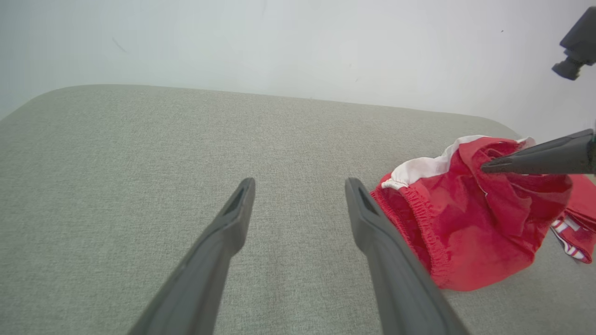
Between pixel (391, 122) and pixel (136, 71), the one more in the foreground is pixel (391, 122).
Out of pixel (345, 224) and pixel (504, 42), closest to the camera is pixel (345, 224).
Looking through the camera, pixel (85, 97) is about 34.6 centimetres away.
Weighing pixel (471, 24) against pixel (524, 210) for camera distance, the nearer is pixel (524, 210).
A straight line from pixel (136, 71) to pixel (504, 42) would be 98.4 centimetres long.
